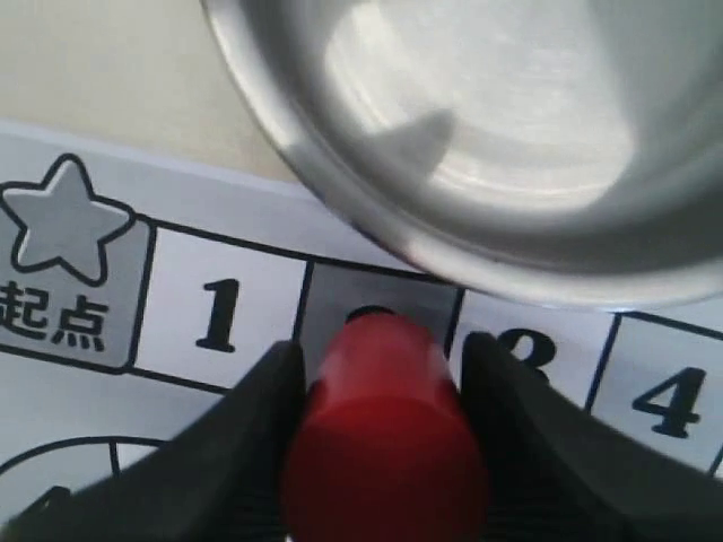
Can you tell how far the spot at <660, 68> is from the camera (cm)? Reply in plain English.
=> Maybe 15.5cm.
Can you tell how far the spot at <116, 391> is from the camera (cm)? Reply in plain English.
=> Maybe 17.2cm.
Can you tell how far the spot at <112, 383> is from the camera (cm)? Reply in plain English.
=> Maybe 17.2cm.
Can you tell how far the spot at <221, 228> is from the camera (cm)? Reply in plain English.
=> Maybe 16.5cm.
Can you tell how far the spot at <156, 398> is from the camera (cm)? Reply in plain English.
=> Maybe 17.2cm.
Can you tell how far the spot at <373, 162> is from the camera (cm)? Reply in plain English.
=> Maybe 15.6cm.
